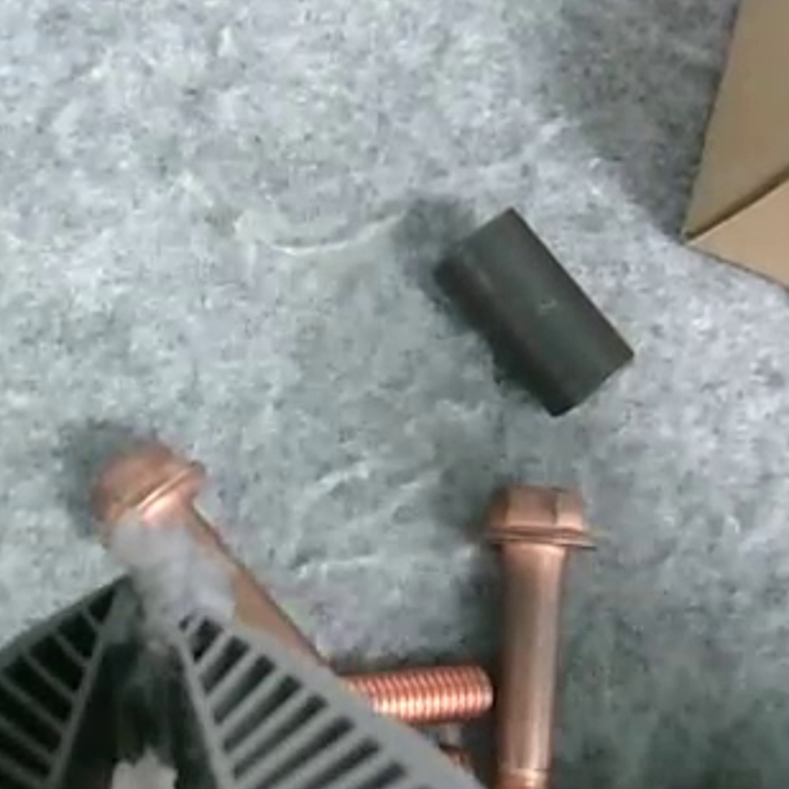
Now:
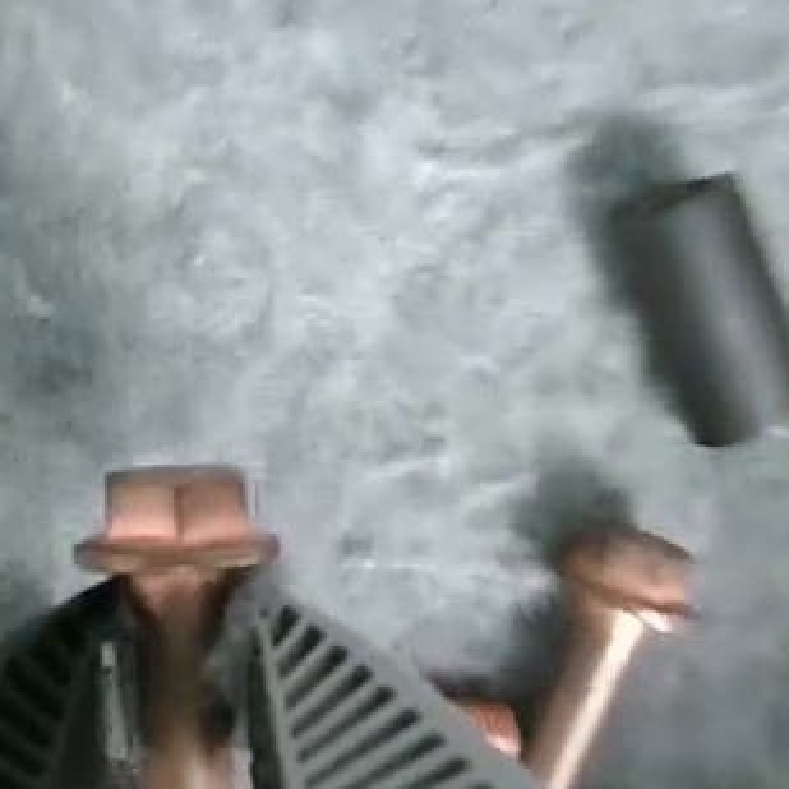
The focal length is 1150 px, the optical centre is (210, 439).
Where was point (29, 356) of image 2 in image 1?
[15, 444]
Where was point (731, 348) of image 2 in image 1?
[551, 326]
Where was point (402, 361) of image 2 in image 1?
[311, 400]
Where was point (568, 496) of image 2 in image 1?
[473, 484]
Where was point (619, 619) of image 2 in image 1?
[538, 562]
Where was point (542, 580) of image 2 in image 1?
[471, 554]
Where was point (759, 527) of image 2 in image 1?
[633, 482]
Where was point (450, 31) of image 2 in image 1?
[283, 163]
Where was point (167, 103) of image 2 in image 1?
[87, 243]
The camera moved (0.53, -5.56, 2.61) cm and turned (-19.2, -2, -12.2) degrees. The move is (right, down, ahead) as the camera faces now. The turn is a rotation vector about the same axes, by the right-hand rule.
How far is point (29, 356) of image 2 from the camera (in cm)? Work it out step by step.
In image 1: (15, 444)
Lens distortion: small
Corrected for the turn = (15, 444) rotated by (19.2, 2, 12.2) degrees = (92, 7)
Parallax in y = 7 - 356 = -349 px
Pixels from centre = 7 - 439 = -432 px
Depth = (focal length · move down - pixels from centre · move ahead) / parallax = (1150 · (-5.56) - (-432) · 2.61) / (-349) = (-6394 - (-1127.52)) / (-349) = -5266.48 / (-349) = 15.1 cm
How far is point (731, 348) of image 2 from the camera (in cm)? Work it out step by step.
In image 1: (551, 326)
Lens distortion: small
Corrected for the turn = (551, 326) rotated by (19.2, 2, 12.2) degrees = (688, -2)
Parallax in y = -2 - 348 = -350 px
Pixels from centre = -2 - 439 = -441 px
Depth = (focal length · move down - pixels from centre · move ahead) / parallax = (1150 · (-5.56) - (-441) · 2.61) / (-350) = (-6394 - (-1151.01)) / (-350) = -5242.99 / (-350) = 15.0 cm
